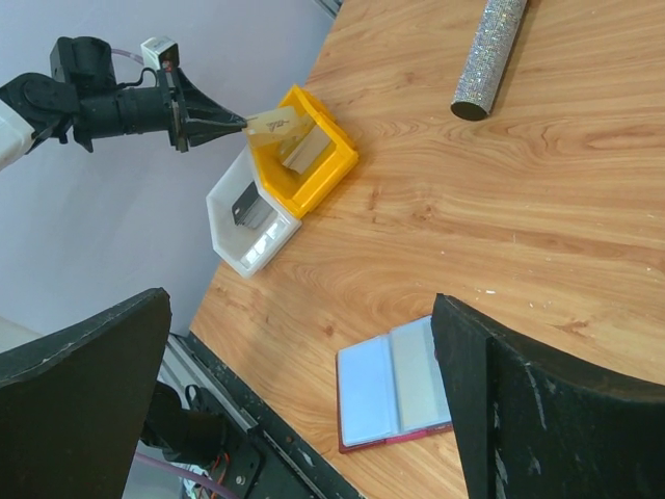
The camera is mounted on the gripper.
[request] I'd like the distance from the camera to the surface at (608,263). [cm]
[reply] Its depth is about 33.1 cm.
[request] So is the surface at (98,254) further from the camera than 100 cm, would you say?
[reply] No
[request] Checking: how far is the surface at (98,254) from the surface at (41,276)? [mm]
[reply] About 89 mm apart.
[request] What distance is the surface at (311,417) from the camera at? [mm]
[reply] The depth is 483 mm.
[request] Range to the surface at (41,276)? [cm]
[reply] Around 68.7 cm.
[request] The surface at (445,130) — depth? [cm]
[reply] Depth: 51.0 cm.
